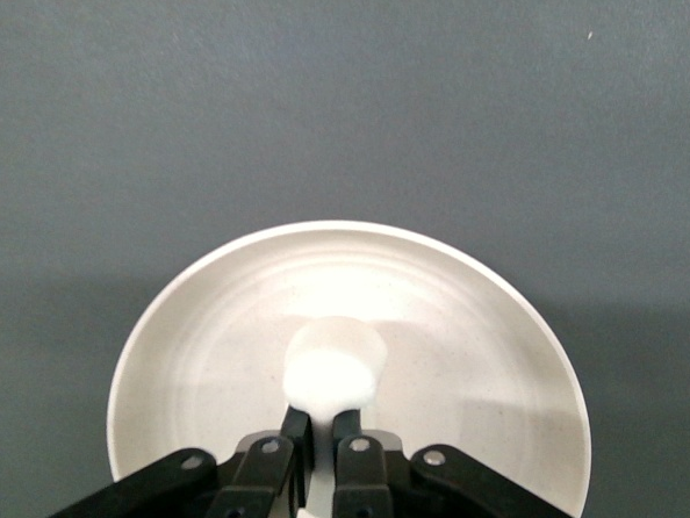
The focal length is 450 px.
(1) What distance is there between the round cream-beige shallow plate located at 189,328 and the surface at 626,63? (in centimeters) Reply in plain English.
Solution: The direct distance between the round cream-beige shallow plate located at 189,328 and the surface at 626,63 works out to 20.0 centimeters.
(2) What distance is there between the surface at 343,107 and the surface at 563,59? (in centimeters) Reply in plain English.
Solution: The direct distance between the surface at 343,107 and the surface at 563,59 works out to 8.6 centimeters.
(3) What distance is there between the surface at 280,489 and the surface at 603,196? (in centimeters) Reply in plain English.
Solution: The direct distance between the surface at 280,489 and the surface at 603,196 works out to 15.8 centimeters.
(4) What distance is there between the surface at 604,49 and the surface at 246,93? (in centimeters) Reply in plain English.
Solution: The direct distance between the surface at 604,49 and the surface at 246,93 works out to 13.9 centimeters.
(5) Can you tell me whether the surface at 280,489 or the surface at 343,107 is closer to the camera? Reply in plain English.
Solution: In the comparison between the surface at 280,489 and the surface at 343,107, the closer to the camera is the surface at 280,489.
(6) In this picture, how far from the camera is the surface at 604,49? (in centimeters) Reply in plain English.
Solution: The surface at 604,49 sits 16.5 centimeters from the camera.
(7) Need depth of the round cream-beige shallow plate located at 189,328 from the camera. (in centimeters) Reply in plain English.
Solution: The z-distance from the camera to the round cream-beige shallow plate located at 189,328 is 18.9 centimeters.
